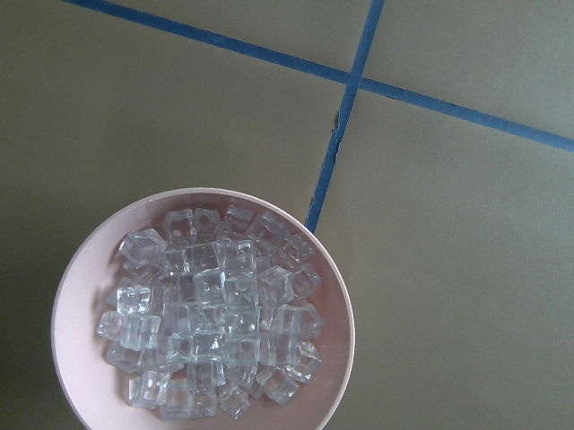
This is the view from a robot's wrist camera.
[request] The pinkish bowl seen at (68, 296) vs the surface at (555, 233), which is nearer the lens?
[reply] pinkish bowl seen at (68, 296)
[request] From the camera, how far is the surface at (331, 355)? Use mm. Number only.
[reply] 313
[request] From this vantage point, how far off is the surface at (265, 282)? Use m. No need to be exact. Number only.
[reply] 0.31
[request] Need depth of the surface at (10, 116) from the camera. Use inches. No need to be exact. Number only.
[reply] 14
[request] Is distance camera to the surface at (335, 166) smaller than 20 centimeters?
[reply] No
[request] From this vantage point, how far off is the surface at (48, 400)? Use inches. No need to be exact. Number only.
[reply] 15
